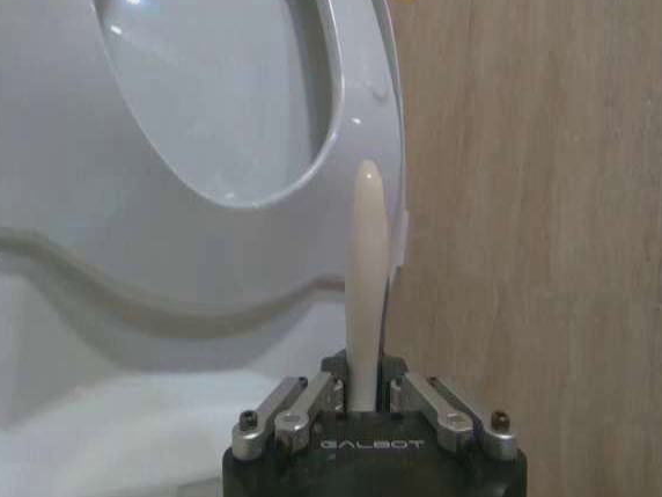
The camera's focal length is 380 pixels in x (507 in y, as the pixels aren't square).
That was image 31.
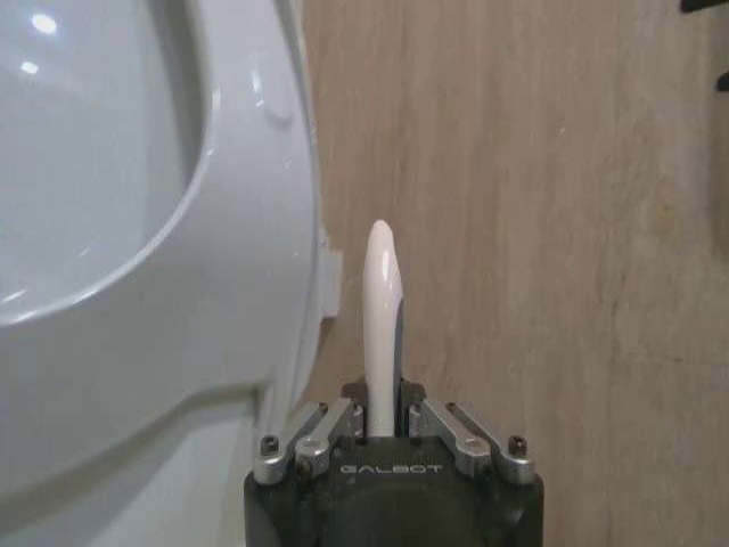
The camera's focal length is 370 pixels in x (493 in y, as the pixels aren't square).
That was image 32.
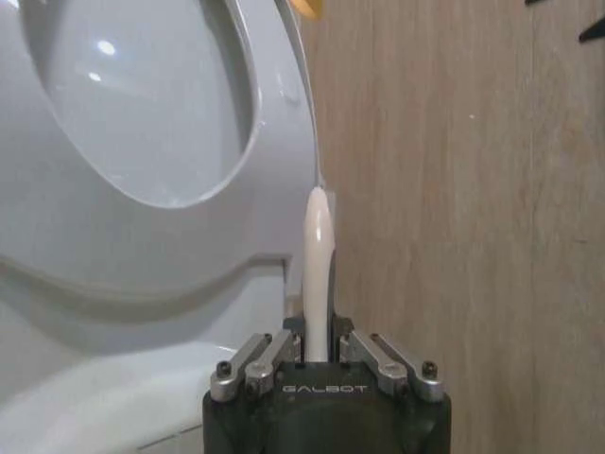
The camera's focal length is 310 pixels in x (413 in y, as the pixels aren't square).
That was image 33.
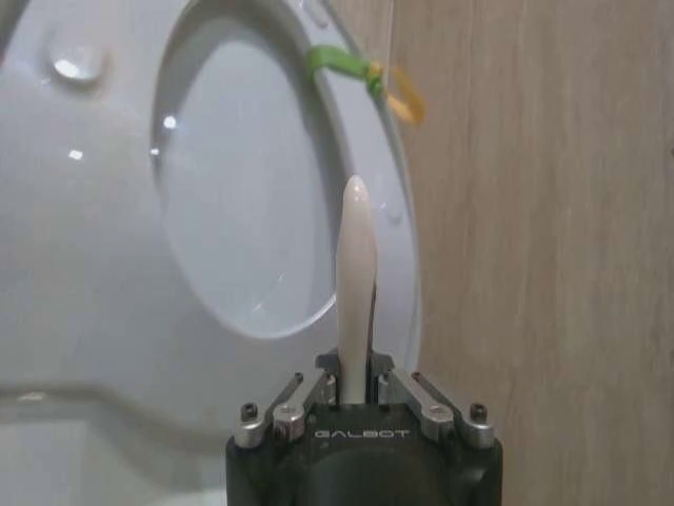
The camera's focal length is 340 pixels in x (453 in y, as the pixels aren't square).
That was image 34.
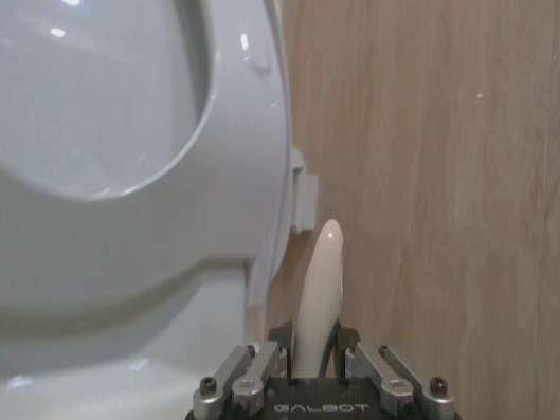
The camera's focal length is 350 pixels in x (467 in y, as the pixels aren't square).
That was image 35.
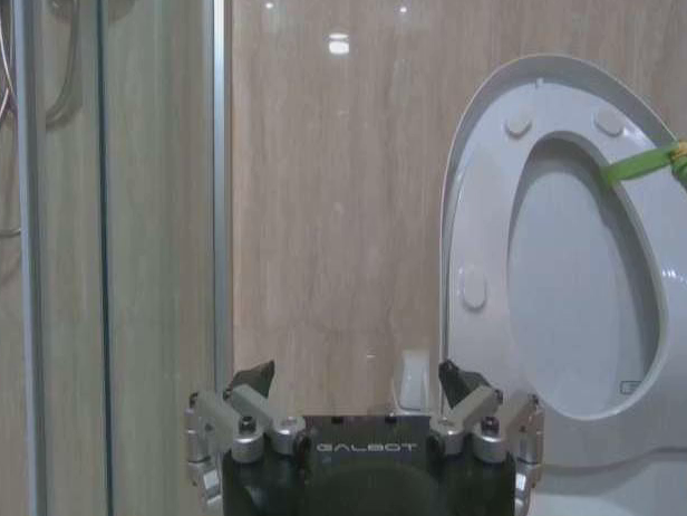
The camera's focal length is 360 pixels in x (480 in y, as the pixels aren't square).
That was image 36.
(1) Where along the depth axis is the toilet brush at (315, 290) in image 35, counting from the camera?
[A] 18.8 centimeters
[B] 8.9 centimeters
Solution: [A]
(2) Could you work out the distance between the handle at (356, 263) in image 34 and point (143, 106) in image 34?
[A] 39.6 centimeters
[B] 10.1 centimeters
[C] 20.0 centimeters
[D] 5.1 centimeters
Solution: [C]
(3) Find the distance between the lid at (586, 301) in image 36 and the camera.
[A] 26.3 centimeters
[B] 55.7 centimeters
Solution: [B]
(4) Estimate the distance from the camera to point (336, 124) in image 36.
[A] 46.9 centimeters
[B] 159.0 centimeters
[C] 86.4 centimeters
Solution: [C]
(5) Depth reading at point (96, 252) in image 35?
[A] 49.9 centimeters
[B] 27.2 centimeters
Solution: [B]
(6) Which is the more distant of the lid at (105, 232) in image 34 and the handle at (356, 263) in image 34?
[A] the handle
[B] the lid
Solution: [B]
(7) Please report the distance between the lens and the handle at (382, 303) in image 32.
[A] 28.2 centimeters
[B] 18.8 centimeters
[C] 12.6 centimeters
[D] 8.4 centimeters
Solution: [B]
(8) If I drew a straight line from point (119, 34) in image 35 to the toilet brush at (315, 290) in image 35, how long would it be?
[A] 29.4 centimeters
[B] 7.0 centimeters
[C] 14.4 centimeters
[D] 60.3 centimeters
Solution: [A]
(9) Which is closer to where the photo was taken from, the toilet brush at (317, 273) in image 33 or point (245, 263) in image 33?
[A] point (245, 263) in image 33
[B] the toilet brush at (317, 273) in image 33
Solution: [B]
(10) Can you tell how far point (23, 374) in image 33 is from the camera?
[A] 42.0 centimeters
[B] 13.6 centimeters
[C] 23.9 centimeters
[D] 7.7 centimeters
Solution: [C]
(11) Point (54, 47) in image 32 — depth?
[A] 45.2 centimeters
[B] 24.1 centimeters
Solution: [B]
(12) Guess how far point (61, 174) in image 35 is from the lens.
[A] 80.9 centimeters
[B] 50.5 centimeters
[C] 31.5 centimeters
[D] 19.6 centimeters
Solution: [C]
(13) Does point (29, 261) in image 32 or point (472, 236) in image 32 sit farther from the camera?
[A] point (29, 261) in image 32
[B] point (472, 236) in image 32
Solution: [B]
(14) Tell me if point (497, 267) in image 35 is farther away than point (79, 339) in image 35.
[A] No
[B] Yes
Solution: [B]
